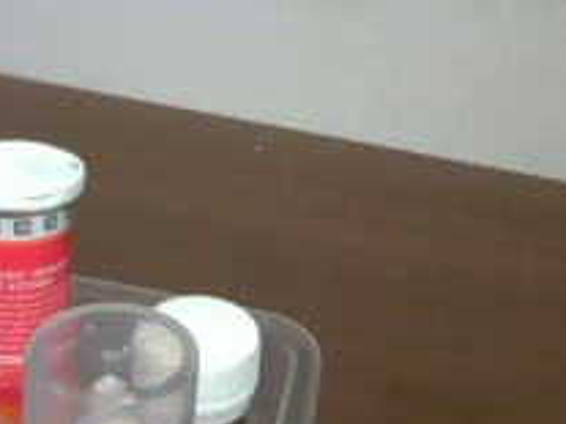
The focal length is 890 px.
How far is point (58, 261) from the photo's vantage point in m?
0.23

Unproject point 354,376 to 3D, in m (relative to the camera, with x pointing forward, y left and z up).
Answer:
(0.394, -0.033, -0.074)

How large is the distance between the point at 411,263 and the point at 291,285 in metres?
0.07

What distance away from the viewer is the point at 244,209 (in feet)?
1.72

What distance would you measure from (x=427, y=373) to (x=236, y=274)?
11.5 centimetres

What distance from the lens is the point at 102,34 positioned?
2.083 ft

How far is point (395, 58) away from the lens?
60.2cm

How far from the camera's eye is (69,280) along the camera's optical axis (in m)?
0.24

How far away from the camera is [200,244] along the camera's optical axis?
0.48 metres

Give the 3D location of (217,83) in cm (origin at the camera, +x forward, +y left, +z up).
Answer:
(63.4, 4.4, 8.9)

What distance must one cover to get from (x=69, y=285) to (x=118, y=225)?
0.26 metres

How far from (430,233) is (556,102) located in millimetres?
150

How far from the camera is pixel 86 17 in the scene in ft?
2.08

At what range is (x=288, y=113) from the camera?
0.63 meters

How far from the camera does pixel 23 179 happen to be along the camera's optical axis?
22.5cm

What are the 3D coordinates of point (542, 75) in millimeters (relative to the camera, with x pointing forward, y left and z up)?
(586, -176, 92)
